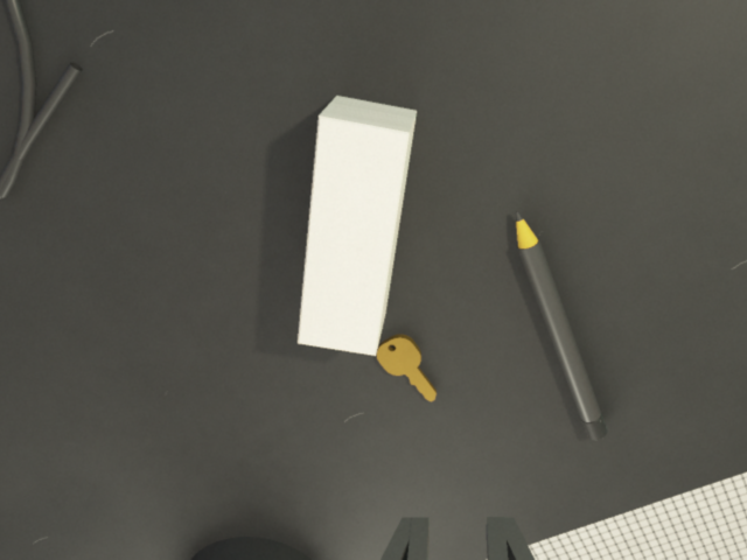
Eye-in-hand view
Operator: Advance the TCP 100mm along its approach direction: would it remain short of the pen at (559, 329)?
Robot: yes
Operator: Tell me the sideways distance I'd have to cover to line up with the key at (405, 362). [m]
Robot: 0.027m left
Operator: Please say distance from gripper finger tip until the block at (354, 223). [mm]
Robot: 172mm
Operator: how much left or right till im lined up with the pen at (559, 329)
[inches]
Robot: 1.9in right
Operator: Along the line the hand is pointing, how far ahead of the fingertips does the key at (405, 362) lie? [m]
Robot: 0.205m
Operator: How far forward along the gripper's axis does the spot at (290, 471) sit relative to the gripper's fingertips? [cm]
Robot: 21.0cm
